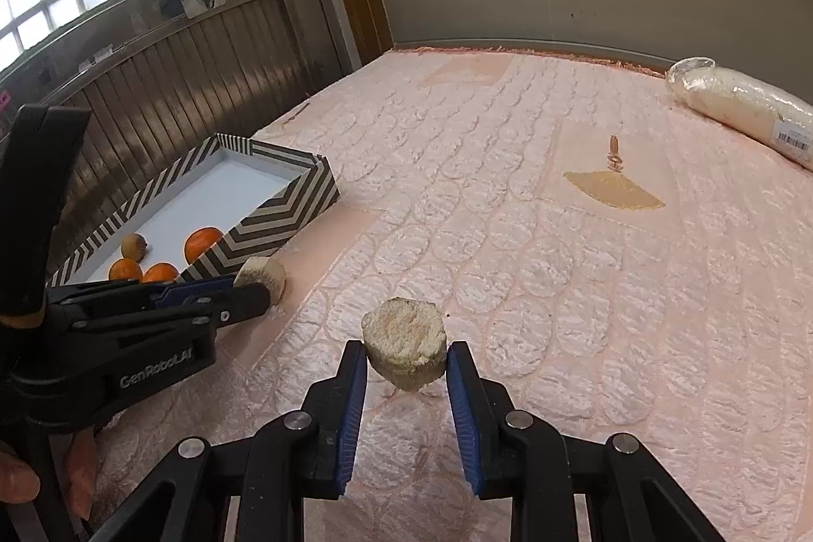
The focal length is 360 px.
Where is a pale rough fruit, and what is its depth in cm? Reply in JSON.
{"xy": [404, 338], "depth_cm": 11.8}
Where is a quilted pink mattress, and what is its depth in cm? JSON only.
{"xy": [696, 322], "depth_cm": 13.1}
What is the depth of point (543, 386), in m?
0.136
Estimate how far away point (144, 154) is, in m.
0.415
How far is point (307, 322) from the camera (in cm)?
18.7
